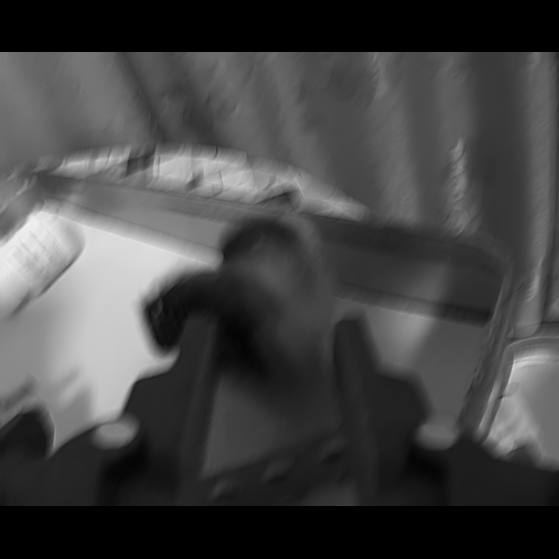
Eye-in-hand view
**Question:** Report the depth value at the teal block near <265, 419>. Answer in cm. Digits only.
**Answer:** 14.4

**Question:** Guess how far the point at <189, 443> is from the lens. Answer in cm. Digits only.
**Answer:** 8.7

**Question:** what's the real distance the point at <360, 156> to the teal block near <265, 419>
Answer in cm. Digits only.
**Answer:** 48.0

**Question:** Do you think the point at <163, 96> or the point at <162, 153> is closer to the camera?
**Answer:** point at <162, 153>

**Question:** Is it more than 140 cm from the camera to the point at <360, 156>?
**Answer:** No

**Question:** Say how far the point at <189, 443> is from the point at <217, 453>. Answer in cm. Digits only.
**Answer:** 5.9

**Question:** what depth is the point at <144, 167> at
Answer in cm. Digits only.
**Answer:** 33.7

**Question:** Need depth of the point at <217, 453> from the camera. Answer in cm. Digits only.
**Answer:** 14.2

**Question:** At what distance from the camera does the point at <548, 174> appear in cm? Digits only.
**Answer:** 55.3

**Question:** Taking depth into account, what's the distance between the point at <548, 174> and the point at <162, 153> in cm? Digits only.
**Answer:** 44.9

